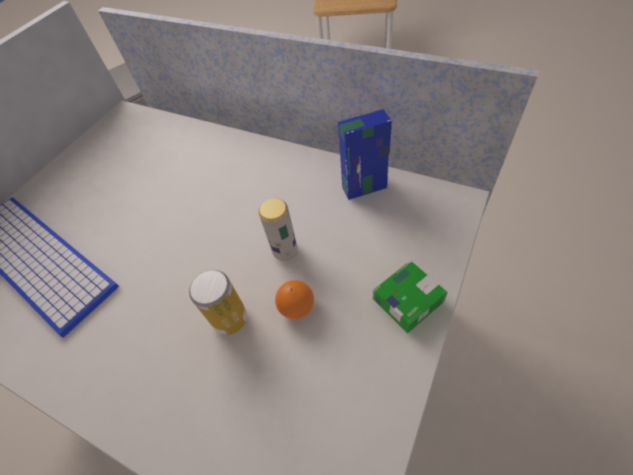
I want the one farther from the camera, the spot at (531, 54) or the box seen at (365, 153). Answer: spot at (531, 54)
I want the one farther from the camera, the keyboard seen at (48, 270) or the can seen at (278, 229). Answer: keyboard
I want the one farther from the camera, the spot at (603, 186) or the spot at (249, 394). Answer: spot at (603, 186)
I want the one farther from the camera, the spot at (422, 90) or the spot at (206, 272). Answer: spot at (422, 90)
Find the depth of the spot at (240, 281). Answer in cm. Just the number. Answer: 75.5
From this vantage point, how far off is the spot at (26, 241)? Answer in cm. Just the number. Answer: 85.0
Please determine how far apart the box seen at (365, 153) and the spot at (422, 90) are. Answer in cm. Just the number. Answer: 19.8
